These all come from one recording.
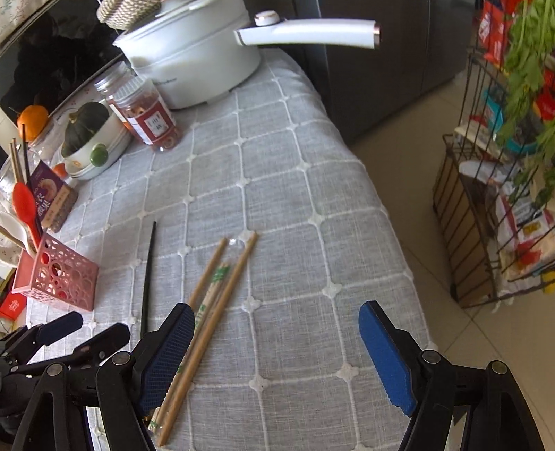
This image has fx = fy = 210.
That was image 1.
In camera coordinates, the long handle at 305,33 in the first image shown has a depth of 10.7 inches.
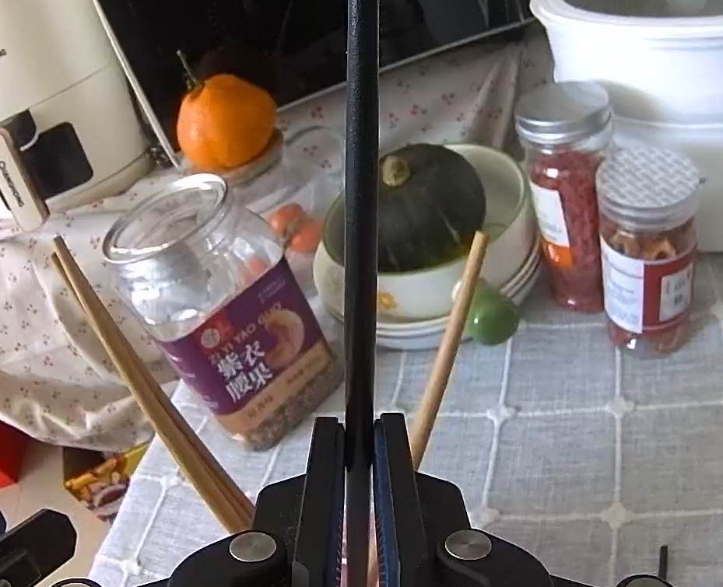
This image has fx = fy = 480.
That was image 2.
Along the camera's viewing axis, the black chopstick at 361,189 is 4.1 inches out.
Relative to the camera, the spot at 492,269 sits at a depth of 14.1 inches.
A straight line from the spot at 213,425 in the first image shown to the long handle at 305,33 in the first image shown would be 18.4 inches long.
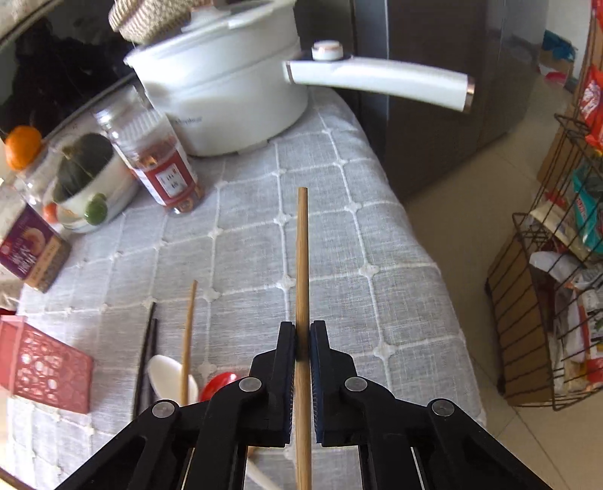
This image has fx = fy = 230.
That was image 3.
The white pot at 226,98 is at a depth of 10.7 inches.
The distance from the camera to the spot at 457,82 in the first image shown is 30.4 inches.
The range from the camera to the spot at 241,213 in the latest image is 11.6 inches.
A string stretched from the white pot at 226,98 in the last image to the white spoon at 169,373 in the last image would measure 11.5 inches.
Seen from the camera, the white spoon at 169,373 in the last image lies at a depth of 8.1 inches.
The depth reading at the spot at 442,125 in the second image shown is 24.3 inches.
